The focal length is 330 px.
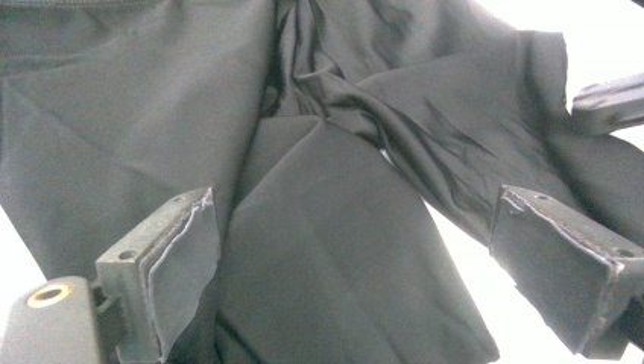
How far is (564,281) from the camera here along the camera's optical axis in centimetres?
6.9

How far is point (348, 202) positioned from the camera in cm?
16.2

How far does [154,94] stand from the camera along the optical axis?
170 mm

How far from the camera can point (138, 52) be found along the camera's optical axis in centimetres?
18.2

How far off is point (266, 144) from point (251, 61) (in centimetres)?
6.1

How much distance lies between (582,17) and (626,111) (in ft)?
0.65

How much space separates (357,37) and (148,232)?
0.20 m

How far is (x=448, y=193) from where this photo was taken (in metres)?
0.18

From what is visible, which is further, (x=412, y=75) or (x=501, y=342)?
(x=412, y=75)

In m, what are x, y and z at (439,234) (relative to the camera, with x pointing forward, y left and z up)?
(0.163, -0.058, -0.026)

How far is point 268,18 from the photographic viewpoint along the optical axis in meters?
0.22

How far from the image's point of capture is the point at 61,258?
0.12 meters

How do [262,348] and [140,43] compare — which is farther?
[140,43]

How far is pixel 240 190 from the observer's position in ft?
0.51

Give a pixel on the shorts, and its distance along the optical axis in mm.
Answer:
[327, 251], 148 mm

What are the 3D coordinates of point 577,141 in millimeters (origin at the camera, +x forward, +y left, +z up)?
(211, -165, 26)

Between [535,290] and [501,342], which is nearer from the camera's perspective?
[535,290]
